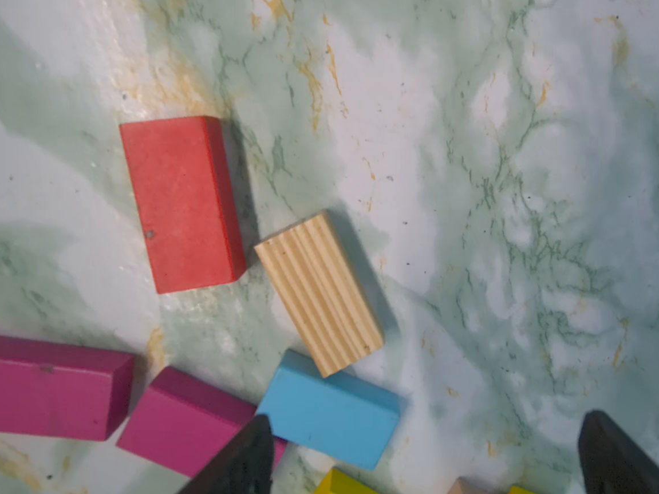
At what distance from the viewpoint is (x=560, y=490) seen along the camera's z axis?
0.20m

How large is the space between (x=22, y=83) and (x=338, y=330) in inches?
5.71

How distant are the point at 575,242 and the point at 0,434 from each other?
26.0cm

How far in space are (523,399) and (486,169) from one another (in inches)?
4.43

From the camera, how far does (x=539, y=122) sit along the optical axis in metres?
0.15

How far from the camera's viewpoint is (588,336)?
0.18 m

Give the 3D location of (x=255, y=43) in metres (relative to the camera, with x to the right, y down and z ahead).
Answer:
(-0.028, -0.076, 0.157)

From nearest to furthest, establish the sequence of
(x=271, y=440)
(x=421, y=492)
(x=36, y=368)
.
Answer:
(x=271, y=440)
(x=36, y=368)
(x=421, y=492)

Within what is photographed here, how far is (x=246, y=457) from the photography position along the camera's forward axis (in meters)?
0.09

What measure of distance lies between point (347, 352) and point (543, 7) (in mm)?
163

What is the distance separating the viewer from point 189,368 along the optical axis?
18.9cm

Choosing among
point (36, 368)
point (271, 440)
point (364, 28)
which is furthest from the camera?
point (36, 368)

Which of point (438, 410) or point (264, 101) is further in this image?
point (438, 410)

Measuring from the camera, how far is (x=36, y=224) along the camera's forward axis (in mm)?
178

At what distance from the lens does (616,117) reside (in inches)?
5.96

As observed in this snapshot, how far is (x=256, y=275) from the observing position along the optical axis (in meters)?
0.18

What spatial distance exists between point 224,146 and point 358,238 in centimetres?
6.5

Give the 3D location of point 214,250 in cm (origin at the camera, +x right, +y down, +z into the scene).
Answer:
(-4.1, 0.0, 16.1)

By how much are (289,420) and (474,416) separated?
0.296ft

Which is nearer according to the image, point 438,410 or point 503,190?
point 503,190

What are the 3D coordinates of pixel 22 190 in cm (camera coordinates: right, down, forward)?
(-11.2, -2.1, 17.6)

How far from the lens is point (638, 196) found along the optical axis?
158 mm

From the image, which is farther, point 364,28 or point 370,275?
point 370,275
